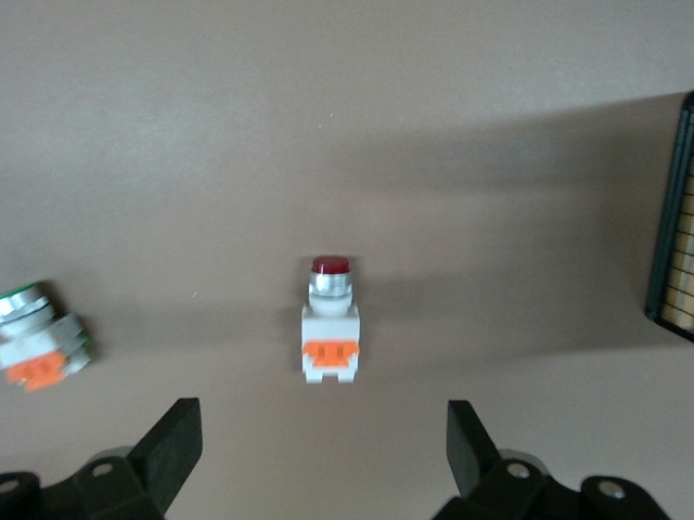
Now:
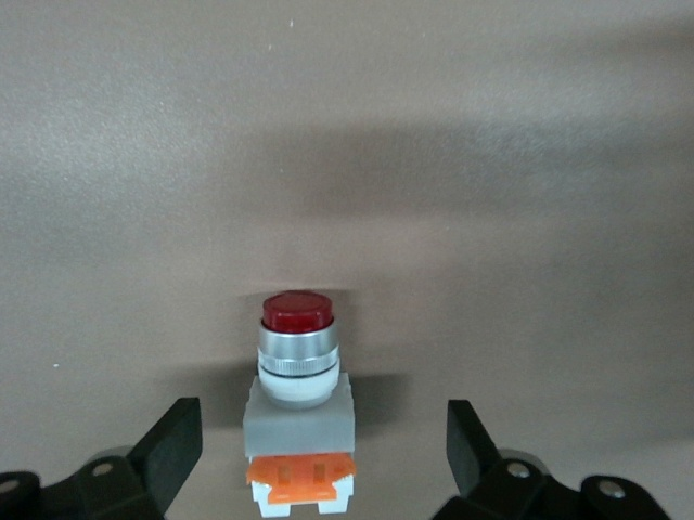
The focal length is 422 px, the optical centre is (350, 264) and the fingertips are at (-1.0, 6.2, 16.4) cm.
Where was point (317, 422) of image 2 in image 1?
[339, 324]
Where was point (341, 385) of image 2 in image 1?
[352, 306]
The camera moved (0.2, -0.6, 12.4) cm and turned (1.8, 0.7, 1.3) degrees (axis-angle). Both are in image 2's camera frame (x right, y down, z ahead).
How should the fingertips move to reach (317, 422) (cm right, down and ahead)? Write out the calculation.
Match in image 1: (339, 324)
Lens distortion: small
Corrected for the turn = (339, 324) rotated by (-1.8, -0.7, -1.3) degrees = (335, 338)
Shift in y = 338 − 422 = -84 px
Pixels from centre = 338 − 264 = 74 px
Depth = (focal length × move down − pixels from centre × move ahead) / shift = (422 × (-0.6) − 74 × 12.4) / (-84) = (-253.2 − 917.6) / (-84) = -1170.8 / (-84) = 13.9 cm
Right of the camera = (x − centre x) × depth / focal length = (317 − 350) × 13.9 / 422 = -1.1 cm
Down from the camera = (y − centre y) × depth / focal length = (422 − 264) × 13.9 / 422 = 5.2 cm
Offset = (right, down, depth) − fingertips = (-1.1, 5.2, 13.9) − (-1.0, 6.2, 16.4) = (-0.1, -1.0, -2.5) cm
Between the fingers? maybe
